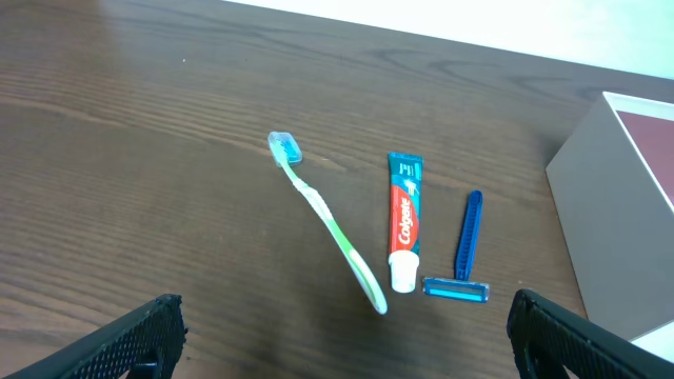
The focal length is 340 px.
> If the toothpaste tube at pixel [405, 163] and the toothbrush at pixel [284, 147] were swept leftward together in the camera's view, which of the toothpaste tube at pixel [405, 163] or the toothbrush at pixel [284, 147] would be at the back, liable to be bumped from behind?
the toothpaste tube
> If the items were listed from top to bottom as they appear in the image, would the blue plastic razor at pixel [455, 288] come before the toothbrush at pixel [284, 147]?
no
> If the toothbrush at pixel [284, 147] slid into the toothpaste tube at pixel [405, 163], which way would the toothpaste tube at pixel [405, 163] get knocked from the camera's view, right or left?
right
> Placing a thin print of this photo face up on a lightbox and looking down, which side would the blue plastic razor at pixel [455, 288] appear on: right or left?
right
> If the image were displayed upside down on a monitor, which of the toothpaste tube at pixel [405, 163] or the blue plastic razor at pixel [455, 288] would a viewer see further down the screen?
the toothpaste tube
